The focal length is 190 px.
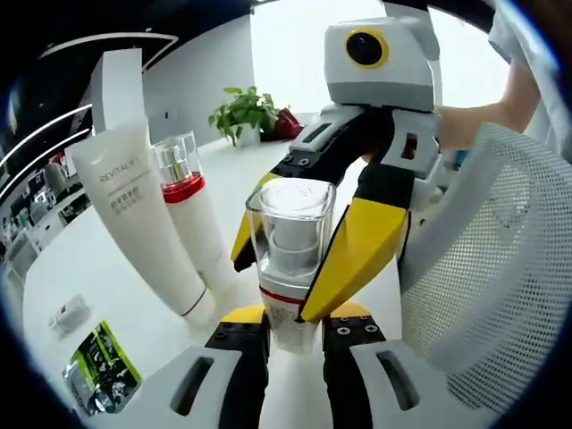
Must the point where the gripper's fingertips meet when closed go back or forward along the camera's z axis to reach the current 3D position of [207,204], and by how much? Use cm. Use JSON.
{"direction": "forward", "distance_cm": 2.9}

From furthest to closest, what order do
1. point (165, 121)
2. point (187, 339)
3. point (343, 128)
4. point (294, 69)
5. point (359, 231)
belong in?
point (165, 121)
point (294, 69)
point (187, 339)
point (343, 128)
point (359, 231)

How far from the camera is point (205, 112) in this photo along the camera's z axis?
7.483 ft

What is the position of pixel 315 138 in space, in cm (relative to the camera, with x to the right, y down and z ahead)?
(1.5, -4.6, 10.7)

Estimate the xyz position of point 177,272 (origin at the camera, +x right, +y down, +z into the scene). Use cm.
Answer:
(-8.9, 4.5, 12.5)

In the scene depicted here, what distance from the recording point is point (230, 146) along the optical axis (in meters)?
1.039

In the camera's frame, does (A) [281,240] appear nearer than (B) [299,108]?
Yes

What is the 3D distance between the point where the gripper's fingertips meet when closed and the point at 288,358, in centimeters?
7.1

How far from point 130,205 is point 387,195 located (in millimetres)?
138

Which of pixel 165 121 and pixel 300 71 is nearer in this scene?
pixel 300 71

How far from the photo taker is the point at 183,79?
2.022m

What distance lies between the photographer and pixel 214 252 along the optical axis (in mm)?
165

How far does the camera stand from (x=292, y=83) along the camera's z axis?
76.24 inches

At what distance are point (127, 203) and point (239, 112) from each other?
89.3 cm

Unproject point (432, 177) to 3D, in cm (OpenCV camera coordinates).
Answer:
(6.2, -1.6, 6.4)

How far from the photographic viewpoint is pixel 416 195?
0.223ft

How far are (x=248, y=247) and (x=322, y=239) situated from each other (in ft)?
0.124

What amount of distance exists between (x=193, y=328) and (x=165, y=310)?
4.9cm

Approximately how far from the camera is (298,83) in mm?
1921

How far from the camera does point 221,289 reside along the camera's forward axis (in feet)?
0.597

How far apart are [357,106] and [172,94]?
341.8 centimetres

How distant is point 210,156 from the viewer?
0.846 meters

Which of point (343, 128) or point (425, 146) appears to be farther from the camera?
point (343, 128)

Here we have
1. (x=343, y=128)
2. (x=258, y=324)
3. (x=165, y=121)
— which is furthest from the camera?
(x=165, y=121)

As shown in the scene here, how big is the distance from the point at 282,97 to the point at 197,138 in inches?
57.15

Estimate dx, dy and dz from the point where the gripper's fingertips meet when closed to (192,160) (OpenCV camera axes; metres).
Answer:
(-0.077, -0.095, 0.011)

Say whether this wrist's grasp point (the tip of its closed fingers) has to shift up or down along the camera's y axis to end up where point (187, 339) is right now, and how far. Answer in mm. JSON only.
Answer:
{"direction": "down", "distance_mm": 73}
